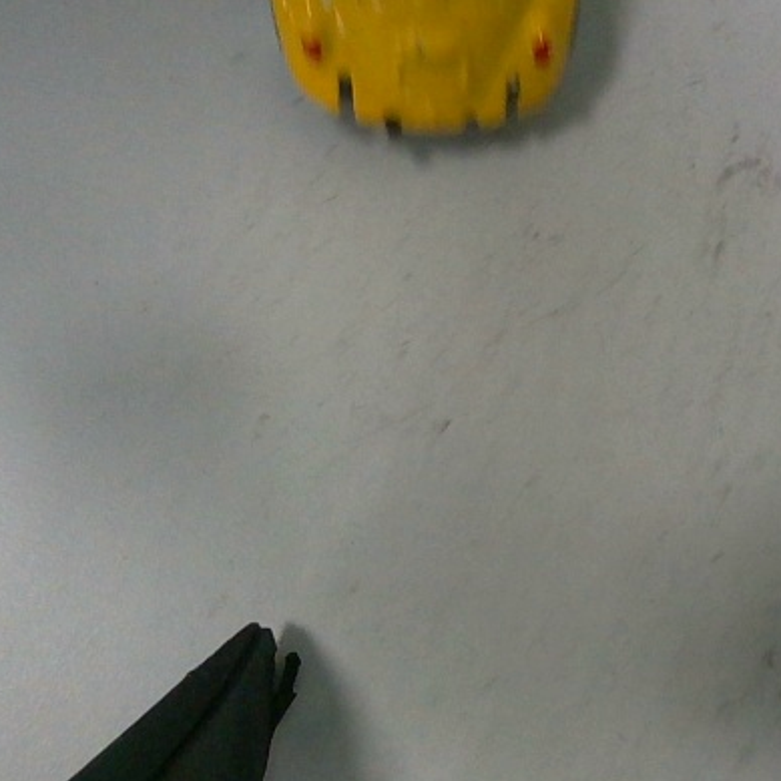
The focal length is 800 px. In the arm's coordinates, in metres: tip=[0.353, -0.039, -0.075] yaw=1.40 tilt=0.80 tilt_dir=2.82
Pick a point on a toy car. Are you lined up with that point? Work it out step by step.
Toy car: pixel (424, 49)
Spot straight below the gripper: (547, 639)
Offset right in the image ≈ -0.022 m
Offset up in the image ≈ 0.078 m
Image right, in the arm's axes = (cos(yaw), sin(yaw)) = (cos(1.40), sin(1.40)) = (0.170, 0.985)
Image up, in the arm's axes = (-sin(yaw), cos(yaw)) = (-0.985, 0.170)
Move = offset right * image right + offset up * image up = -0.022 * (0.170, 0.985) + 0.078 * (-0.985, 0.170) = (-0.081, -0.008) m
Goal = tip + move = (0.353, -0.039) + (-0.081, -0.008) = (0.272, -0.047) m
Length of the move = sqrt((-0.081)^2 + (-0.008)^2) = 0.081 m
Lined up (within 0.02 m)? 0.081 >= 0.02, so no
